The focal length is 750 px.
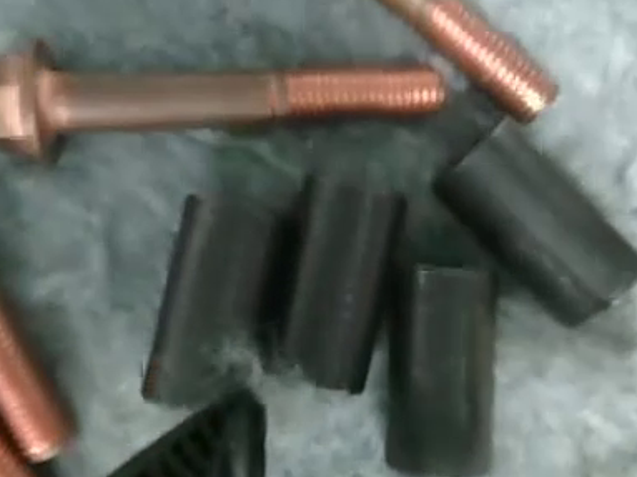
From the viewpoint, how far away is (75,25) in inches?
5.20

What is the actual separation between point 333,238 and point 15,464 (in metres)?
0.066

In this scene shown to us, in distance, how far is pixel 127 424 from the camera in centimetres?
12.9

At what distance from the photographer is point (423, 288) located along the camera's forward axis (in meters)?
0.123

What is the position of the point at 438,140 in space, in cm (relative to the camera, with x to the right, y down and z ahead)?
(2.2, -1.8, 13.5)

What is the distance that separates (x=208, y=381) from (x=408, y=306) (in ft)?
0.114

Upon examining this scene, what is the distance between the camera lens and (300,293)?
0.393 feet

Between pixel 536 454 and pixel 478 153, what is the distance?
2.19 inches

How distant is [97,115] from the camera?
4.87 inches

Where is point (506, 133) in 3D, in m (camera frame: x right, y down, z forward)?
(0.030, -0.017, 0.122)

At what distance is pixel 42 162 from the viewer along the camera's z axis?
0.127m

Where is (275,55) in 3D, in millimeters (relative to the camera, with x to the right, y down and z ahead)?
(-8, -32, 134)

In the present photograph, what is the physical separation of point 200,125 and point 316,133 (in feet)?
0.068

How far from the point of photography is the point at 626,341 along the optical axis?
136 millimetres

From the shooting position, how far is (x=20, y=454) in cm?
12.7

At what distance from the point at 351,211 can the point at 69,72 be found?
55mm

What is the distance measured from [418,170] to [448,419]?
0.044 m

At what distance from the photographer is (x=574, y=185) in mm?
125
